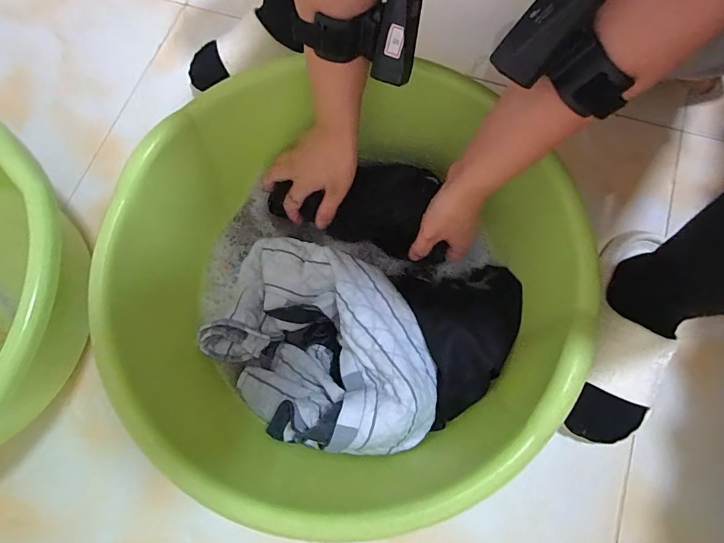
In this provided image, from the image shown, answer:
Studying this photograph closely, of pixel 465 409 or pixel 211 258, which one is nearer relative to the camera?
pixel 465 409

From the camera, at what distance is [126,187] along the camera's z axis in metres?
0.392

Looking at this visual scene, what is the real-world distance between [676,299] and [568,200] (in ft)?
0.492

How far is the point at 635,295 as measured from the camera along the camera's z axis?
436 mm

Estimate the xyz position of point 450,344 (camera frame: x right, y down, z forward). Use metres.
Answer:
(0.093, 0.077, 0.418)

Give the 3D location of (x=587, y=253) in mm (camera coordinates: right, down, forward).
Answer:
(204, -16, 363)

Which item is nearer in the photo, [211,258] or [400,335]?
[400,335]

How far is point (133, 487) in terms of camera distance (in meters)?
0.461

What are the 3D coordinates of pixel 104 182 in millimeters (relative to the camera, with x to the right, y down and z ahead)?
(-377, -130, 587)

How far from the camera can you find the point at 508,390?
38.3 cm

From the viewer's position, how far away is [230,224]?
1.736ft

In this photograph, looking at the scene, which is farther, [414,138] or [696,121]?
[696,121]

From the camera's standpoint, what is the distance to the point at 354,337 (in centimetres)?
42.0

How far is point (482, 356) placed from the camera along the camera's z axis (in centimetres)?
40.7

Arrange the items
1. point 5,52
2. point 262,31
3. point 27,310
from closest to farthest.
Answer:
point 27,310 → point 262,31 → point 5,52

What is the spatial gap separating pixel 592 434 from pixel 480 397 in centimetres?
15.0

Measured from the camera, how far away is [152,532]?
0.447 m

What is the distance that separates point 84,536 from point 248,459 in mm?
239

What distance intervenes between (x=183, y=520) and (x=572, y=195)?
528 millimetres

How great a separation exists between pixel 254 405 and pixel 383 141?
1.165 ft

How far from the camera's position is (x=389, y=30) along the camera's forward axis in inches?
13.07

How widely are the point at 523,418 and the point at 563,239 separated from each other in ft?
0.560

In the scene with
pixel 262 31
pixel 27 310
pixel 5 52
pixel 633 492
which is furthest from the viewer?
pixel 5 52
